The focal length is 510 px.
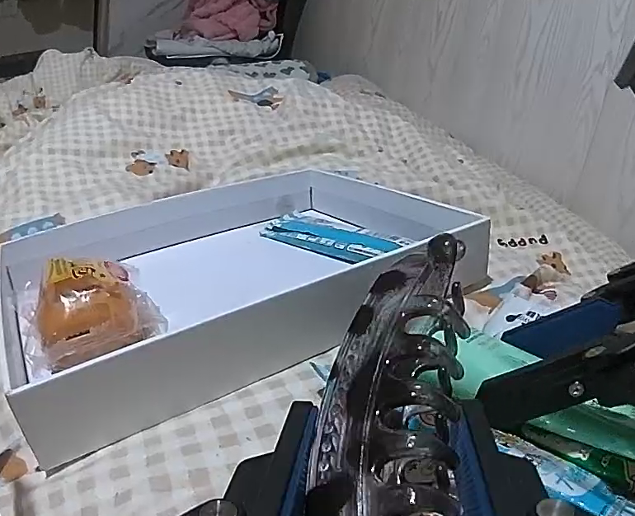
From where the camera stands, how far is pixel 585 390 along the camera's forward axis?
0.460ft

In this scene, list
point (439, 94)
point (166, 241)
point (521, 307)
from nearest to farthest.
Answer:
point (521, 307) → point (166, 241) → point (439, 94)

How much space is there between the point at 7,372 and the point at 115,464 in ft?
0.181

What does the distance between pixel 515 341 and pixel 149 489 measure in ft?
0.527

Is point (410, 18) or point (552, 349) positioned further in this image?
point (410, 18)

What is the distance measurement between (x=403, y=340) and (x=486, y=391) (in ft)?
0.232

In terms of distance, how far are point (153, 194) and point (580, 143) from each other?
0.714 meters

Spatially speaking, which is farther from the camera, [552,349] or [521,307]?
[521,307]

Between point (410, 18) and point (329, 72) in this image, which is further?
point (329, 72)

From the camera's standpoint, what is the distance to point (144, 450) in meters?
0.173

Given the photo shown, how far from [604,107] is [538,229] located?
44.4cm

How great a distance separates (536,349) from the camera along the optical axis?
203 millimetres

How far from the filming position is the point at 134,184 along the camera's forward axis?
469 millimetres

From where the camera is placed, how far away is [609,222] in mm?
757

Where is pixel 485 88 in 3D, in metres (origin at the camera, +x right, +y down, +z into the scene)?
(0.342, -0.361, 0.981)

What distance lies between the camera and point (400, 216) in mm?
348

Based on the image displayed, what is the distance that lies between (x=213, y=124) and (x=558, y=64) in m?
0.628

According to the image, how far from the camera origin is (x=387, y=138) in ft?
2.210

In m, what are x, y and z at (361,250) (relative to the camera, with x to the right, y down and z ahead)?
(0.028, -0.005, 0.326)

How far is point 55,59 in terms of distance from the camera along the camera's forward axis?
93.0 cm

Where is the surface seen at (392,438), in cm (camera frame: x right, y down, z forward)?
(1.5, 3.6, 9.7)

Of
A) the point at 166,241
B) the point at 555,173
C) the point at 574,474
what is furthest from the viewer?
the point at 555,173

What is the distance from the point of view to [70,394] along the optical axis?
0.168 m
